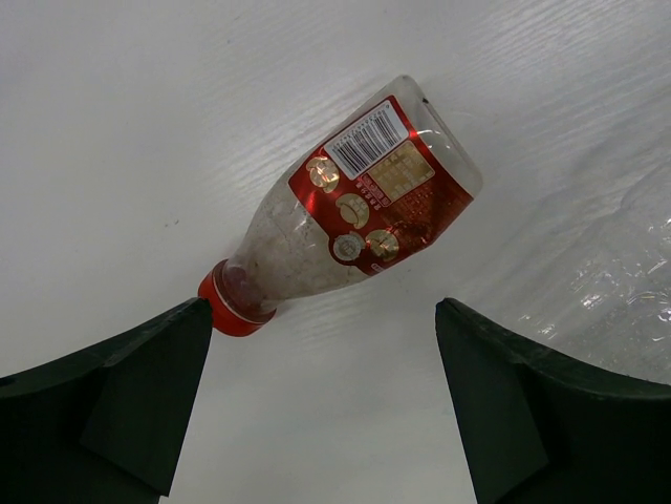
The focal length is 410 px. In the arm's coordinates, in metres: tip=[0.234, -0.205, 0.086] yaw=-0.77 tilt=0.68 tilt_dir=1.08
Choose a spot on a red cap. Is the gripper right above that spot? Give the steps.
Red cap: pixel (226, 320)
Spot straight below the gripper: (340, 278)
Offset right in the picture ≈ -0.060 m
Offset up in the picture ≈ -0.027 m
Picture right, in the arm's axes = (cos(yaw), sin(yaw)) = (cos(-0.77), sin(-0.77)) = (0.718, -0.696)
Picture up, in the arm's axes = (-sin(yaw), cos(yaw)) = (0.696, 0.718)
Move = offset right × picture right + offset up × picture up = -0.060 × (0.718, -0.696) + (-0.027) × (0.696, 0.718) = (-0.062, 0.022) m
Goal = tip + move = (0.234, -0.205) + (-0.062, 0.022) = (0.172, -0.183) m
Length of the move = √((-0.062)² + 0.022²) = 0.066 m
Lined up (within 0.02 m)? 0.066 ≥ 0.02, so no
